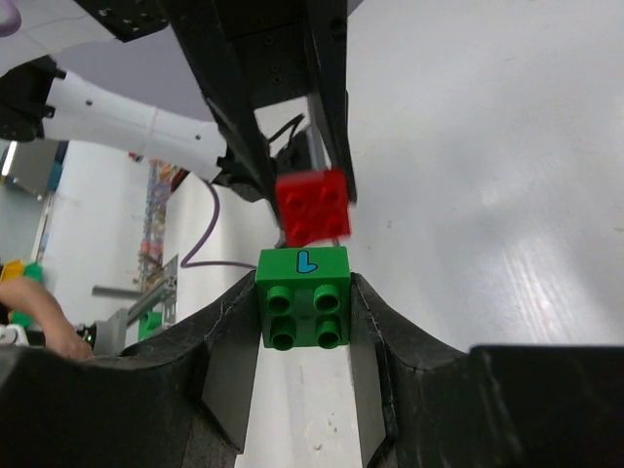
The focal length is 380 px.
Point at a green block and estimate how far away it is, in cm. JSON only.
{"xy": [302, 283], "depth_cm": 12.7}
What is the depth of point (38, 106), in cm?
38.6
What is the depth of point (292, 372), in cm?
53.2
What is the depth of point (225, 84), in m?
0.165
